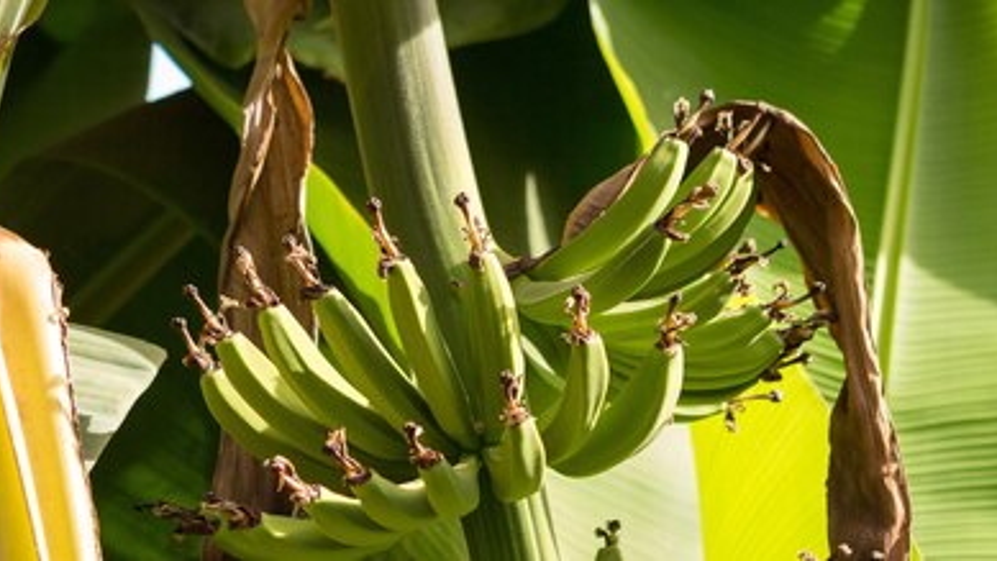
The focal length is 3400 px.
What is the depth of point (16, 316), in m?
1.78
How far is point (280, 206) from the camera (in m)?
2.07
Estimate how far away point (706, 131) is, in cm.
216.0
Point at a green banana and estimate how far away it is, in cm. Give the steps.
Location: (488, 326)
Edges: (465, 195), (495, 441)
Span in pixels = sqrt((495 - 465)**2 + (441 - 195)**2) = 248 px
Physical span ~ 14.5 cm
Depth = focal length * physical span / span in pixels = 3400 * 14.5 / 248 = 198.8 cm
